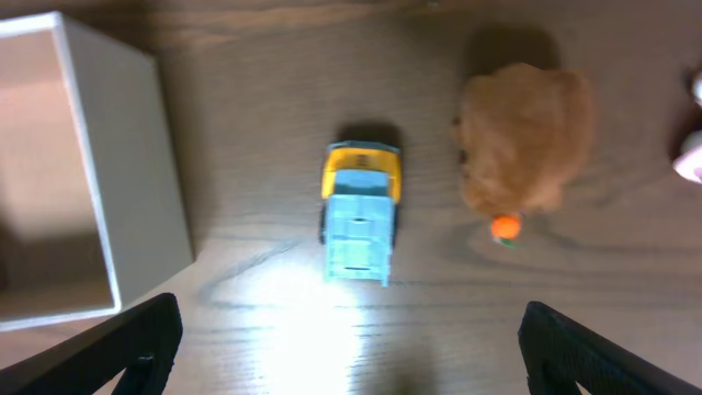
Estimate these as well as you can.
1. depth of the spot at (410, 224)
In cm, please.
The camera is 31.4cm from the spot at (410, 224).
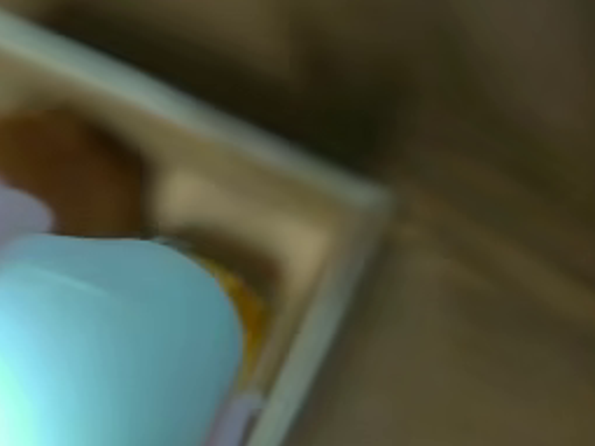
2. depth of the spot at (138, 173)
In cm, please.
The camera is 32.9cm from the spot at (138, 173).
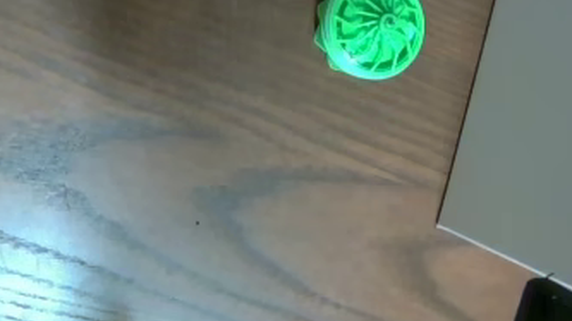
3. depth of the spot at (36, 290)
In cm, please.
The camera is 26.4cm from the spot at (36, 290).
